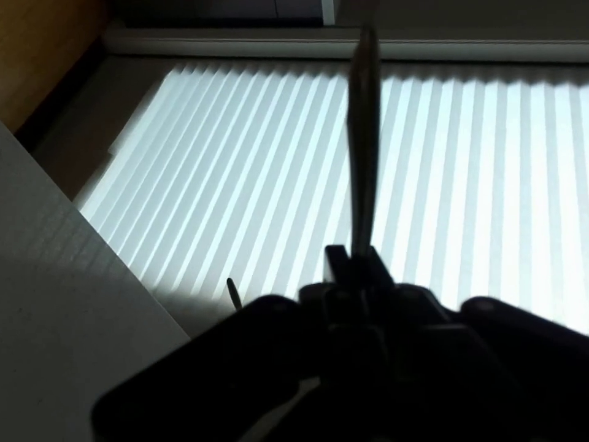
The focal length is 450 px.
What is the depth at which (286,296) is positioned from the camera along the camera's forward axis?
1007mm

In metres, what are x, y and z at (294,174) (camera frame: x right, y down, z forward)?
(-0.002, -0.125, 1.217)

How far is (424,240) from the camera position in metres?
1.037

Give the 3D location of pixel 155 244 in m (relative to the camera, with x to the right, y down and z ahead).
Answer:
(-0.366, 0.061, 1.161)

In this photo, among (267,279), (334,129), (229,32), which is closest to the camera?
(267,279)

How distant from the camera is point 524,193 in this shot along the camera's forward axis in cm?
107.2

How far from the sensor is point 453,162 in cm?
115.5

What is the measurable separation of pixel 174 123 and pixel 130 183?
25.7cm

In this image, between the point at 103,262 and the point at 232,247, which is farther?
the point at 232,247

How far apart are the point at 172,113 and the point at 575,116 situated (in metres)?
1.150

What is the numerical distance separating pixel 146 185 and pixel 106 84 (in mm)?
607

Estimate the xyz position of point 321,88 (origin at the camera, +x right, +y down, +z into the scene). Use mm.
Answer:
(82, -409, 1402)

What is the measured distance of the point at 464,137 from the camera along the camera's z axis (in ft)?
3.930

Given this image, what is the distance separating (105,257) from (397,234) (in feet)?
2.327

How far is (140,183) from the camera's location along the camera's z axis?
1.310m

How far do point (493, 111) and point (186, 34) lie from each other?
103.8 centimetres

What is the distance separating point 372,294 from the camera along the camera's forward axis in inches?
5.45

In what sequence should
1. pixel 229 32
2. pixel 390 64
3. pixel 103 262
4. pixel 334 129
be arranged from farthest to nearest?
pixel 229 32
pixel 390 64
pixel 334 129
pixel 103 262

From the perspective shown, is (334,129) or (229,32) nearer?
(334,129)

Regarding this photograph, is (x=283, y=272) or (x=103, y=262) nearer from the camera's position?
(x=103, y=262)

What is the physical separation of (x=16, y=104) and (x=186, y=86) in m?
0.567

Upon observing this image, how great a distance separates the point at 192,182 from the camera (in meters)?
1.269

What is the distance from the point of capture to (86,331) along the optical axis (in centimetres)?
50.4
